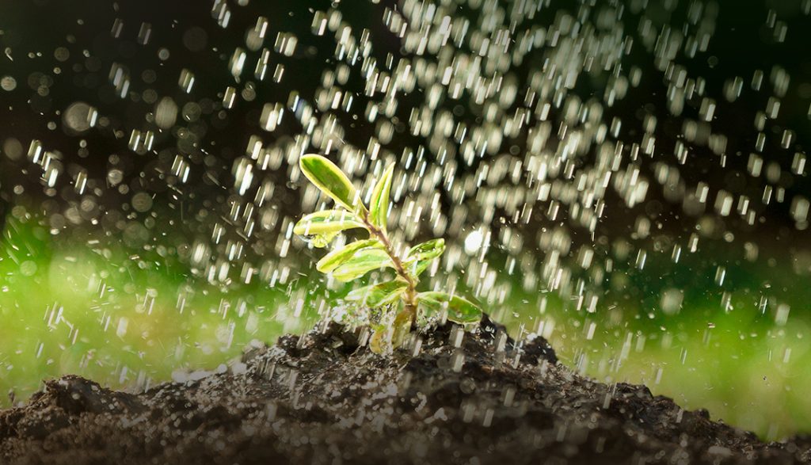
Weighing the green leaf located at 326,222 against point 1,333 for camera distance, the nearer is the green leaf located at 326,222.
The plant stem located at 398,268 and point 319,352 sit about 5.5 centimeters from each other.
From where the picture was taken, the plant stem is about 42.8 centimeters away.
